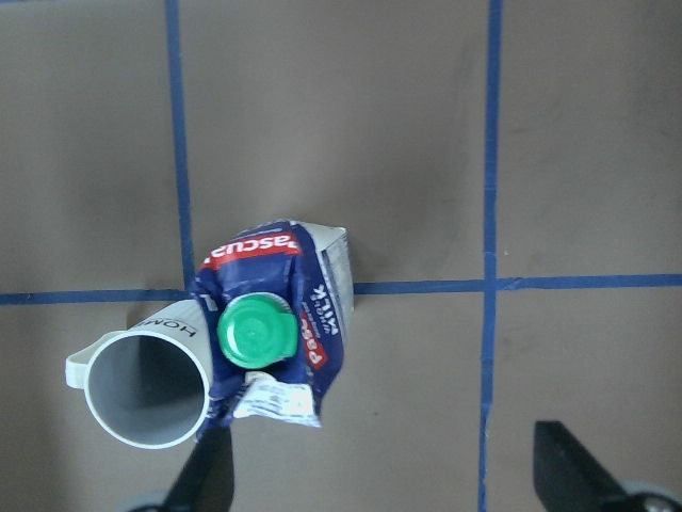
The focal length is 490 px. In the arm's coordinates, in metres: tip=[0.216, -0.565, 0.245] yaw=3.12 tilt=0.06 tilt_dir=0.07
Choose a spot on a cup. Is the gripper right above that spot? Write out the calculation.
Cup: pixel (145, 376)
Spot straight below the gripper: (376, 297)
Offset right in the image ≈ -0.185 m
Offset up in the image ≈ -0.057 m
Image right, in the arm's axes = (cos(yaw), sin(yaw)) = (cos(3.12), sin(3.12)) = (-1.000, 0.022)
Image up, in the arm's axes = (-sin(yaw), cos(yaw)) = (-0.022, -1.000)
Move = offset right × image right + offset up × image up = -0.185 × (-1.000, 0.022) + (-0.057) × (-0.022, -1.000) = (0.186, 0.053) m
Target = tip + move = (0.216, -0.565) + (0.186, 0.053) = (0.402, -0.512) m
Distance to move = √(0.186² + 0.053²) = 0.193 m
Lined up (within 0.02 m)? 0.193 ≥ 0.02, so no
